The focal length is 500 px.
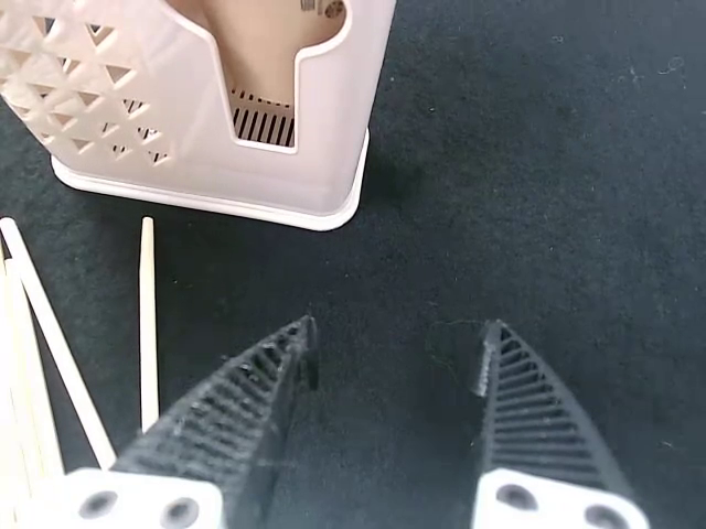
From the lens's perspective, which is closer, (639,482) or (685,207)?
(639,482)

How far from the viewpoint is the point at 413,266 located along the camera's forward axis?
0.218 metres

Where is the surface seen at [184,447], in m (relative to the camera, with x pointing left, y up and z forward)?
(0.028, -0.034, 0.089)

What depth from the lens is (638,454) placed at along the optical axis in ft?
0.645

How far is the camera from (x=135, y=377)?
7.62 inches

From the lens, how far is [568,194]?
0.775ft

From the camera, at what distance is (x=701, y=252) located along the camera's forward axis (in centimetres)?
23.0

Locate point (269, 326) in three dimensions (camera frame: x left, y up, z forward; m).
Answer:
(0.031, -0.028, 0.204)

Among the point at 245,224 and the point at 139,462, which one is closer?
the point at 139,462

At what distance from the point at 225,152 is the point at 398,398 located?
0.377 ft

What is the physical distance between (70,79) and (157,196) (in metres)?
0.069

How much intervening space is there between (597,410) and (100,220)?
8.67 inches

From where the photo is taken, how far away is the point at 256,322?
0.672 feet

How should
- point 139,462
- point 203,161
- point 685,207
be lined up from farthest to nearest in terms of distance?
point 685,207
point 203,161
point 139,462

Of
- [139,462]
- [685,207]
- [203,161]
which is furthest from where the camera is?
[685,207]

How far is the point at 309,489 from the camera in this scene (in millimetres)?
184

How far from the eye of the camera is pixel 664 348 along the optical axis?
0.213m

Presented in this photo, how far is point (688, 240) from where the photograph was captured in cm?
23.2

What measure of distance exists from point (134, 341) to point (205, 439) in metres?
0.122

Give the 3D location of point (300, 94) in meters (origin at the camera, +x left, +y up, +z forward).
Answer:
(0.014, 0.048, 0.149)

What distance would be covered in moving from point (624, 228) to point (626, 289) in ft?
0.098

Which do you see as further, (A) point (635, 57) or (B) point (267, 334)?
(A) point (635, 57)

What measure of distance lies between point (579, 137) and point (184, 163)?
187 millimetres
